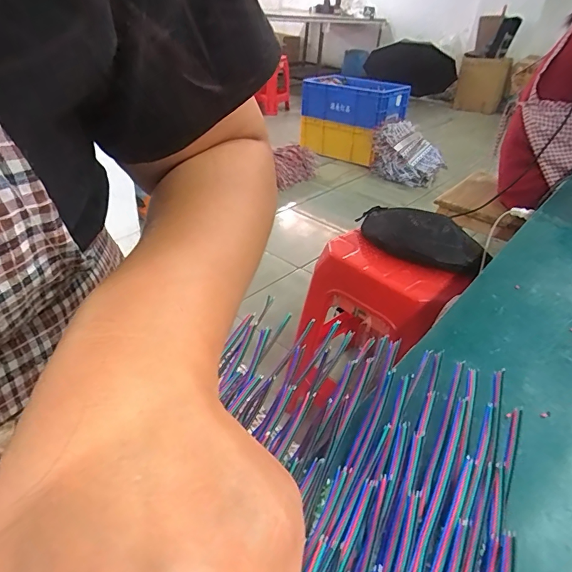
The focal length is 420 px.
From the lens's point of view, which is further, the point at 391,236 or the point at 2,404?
the point at 391,236

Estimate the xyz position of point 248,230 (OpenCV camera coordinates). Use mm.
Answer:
(-20, -30, 230)

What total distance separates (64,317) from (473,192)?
4.733 feet

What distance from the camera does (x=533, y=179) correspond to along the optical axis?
3.552ft

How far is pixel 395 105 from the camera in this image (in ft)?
8.436

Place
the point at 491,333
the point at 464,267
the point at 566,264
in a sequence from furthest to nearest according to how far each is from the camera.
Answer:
1. the point at 464,267
2. the point at 566,264
3. the point at 491,333

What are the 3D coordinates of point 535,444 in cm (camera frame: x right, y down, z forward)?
(13.5, 8.6, 22.8)

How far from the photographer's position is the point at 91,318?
0.465 feet

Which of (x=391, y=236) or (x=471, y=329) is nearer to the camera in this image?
(x=471, y=329)

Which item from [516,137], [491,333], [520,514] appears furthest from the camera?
[516,137]

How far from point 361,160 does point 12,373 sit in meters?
2.673

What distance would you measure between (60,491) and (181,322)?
0.213 feet

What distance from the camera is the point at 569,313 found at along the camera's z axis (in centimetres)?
33.4

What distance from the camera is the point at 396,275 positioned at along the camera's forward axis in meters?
0.816

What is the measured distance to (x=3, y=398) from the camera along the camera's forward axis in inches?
7.82

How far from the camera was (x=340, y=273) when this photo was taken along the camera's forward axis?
849 millimetres

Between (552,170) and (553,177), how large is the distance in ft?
0.075

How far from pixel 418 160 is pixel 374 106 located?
41.5 cm

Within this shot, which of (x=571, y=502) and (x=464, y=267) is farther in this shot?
(x=464, y=267)

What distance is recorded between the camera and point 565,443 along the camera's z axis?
231 mm

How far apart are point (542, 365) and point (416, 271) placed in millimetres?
535

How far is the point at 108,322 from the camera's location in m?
0.141

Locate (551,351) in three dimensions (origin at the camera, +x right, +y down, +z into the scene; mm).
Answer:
(186, 46, 294)
